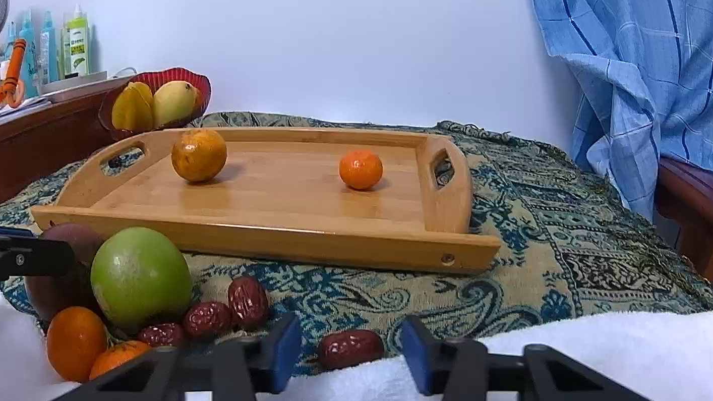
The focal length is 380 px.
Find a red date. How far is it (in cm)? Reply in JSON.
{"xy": [342, 350], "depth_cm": 16.5}
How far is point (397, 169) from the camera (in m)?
0.367
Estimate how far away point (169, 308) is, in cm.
17.6
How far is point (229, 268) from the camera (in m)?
0.233
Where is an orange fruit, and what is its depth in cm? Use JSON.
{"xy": [75, 336], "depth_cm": 14.3}
